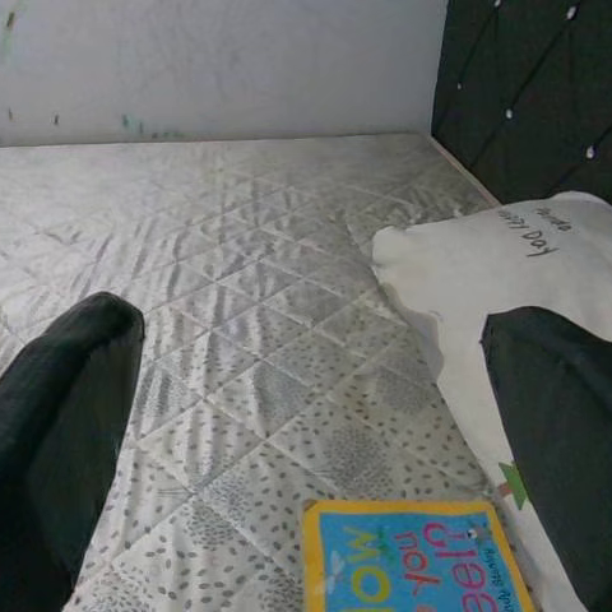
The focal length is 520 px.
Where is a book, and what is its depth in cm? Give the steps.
Location: (413, 556)
Endpoints: (304, 556), (513, 556)
Span in the image = 513 - 304 = 209 px
Physical span ~ 18.8 cm
Depth = focal length * physical span / span in the image = 520 * 18.8 / 209 = 46.8 cm
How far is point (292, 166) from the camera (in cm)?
126.1
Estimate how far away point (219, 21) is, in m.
1.299
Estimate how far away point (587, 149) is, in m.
0.791
